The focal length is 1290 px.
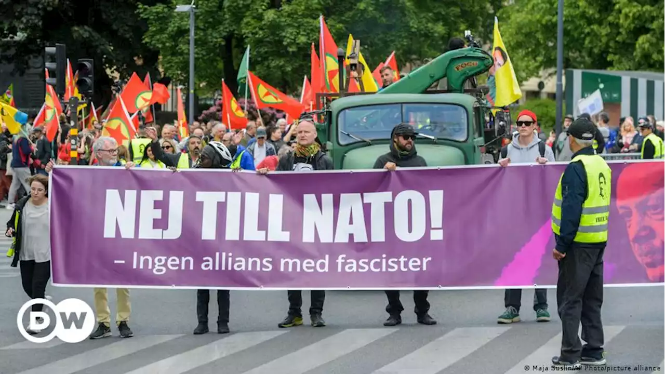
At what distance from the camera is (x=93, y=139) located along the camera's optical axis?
1022 inches

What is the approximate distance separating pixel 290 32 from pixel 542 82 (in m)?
20.1

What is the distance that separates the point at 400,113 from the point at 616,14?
35.0 m

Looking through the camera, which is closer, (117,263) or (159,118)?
(117,263)

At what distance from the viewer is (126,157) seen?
13.5m

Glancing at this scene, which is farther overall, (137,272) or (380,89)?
(380,89)

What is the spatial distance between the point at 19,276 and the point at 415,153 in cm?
656

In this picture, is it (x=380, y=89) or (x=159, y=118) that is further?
(x=159, y=118)

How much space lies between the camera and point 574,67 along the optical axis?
180 feet

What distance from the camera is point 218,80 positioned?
51.2m

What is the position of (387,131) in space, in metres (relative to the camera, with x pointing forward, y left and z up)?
(15.21, -0.65, 0.66)

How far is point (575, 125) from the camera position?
9.66 meters

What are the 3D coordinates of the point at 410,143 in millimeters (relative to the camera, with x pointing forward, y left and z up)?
(11773, -713, 395)

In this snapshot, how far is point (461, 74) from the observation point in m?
17.7

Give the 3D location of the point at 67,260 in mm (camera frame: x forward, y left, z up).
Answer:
(11297, 2315, -643)

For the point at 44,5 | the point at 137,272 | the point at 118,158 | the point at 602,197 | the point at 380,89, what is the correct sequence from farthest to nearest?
the point at 44,5 > the point at 380,89 > the point at 118,158 > the point at 137,272 > the point at 602,197

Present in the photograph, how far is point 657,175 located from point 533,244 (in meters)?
1.23

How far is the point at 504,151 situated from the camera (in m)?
12.7

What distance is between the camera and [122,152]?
46.1 ft

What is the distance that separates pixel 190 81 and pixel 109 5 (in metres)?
7.91

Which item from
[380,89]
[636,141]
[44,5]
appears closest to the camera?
[380,89]

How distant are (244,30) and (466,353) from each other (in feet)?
119

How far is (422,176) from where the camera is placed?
11367mm
